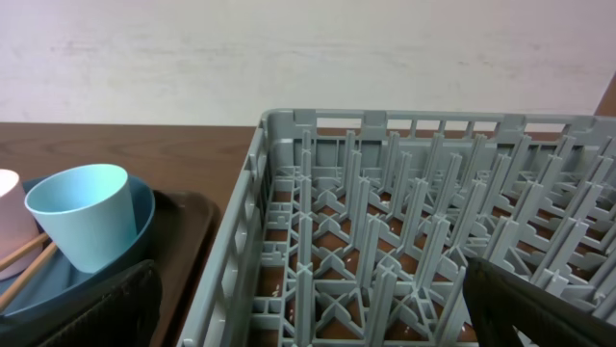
[request] Does the blue plate seen at (59, 280) have to be shifted right or left in the frame to come in line with the gripper?
[reply] right
[request] The pink cup seen at (17, 226) stays where it is. Does the blue plate seen at (59, 280) need to move up or down in the image to get there?
[reply] up
[request] Assume the gripper stays where it is. Does the pink cup seen at (17, 226) need to move right to align with it?
[reply] yes
